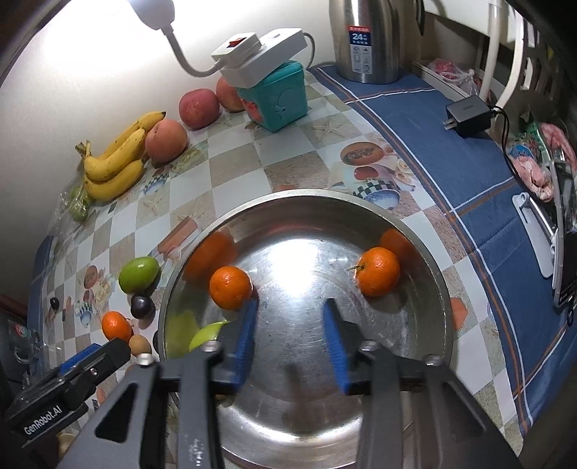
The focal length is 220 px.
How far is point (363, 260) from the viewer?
0.159 m

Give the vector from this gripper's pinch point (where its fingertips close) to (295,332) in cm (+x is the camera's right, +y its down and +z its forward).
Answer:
(0.6, 3.3, 4.4)

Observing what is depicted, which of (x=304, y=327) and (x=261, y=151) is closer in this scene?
(x=304, y=327)

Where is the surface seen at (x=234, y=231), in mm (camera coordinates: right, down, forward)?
(-48, -15, 195)

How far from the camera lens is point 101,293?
9.39 inches

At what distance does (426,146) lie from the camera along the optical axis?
8.58 inches

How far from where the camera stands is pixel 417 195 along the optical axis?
195mm

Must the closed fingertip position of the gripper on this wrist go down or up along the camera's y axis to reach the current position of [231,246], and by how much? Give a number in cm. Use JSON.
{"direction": "up", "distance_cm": 3.8}

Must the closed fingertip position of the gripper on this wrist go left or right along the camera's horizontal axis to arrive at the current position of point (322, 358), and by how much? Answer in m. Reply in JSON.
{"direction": "right", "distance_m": 0.027}

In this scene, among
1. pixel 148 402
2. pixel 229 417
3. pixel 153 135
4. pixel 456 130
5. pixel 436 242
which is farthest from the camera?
pixel 153 135

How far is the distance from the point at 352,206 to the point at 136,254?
267 mm

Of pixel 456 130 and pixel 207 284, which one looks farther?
pixel 456 130

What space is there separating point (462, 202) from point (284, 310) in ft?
0.718

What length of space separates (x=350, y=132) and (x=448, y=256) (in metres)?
0.189

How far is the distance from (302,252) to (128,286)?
0.193m

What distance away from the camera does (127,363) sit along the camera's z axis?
18.5cm

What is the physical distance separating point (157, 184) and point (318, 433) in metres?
0.372

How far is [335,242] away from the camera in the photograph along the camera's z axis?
0.638ft

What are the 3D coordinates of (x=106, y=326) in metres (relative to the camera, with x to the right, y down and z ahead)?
(-0.200, 0.087, 0.172)

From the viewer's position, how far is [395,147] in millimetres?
225

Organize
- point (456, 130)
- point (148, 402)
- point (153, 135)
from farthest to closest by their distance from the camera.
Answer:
point (153, 135), point (456, 130), point (148, 402)

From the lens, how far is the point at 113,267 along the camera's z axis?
0.249 m

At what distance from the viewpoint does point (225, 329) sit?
0.094 meters

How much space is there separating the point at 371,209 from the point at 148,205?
294 millimetres

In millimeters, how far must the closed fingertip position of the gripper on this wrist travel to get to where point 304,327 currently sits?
54

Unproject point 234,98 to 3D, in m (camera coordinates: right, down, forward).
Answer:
(-0.086, -0.242, 0.292)
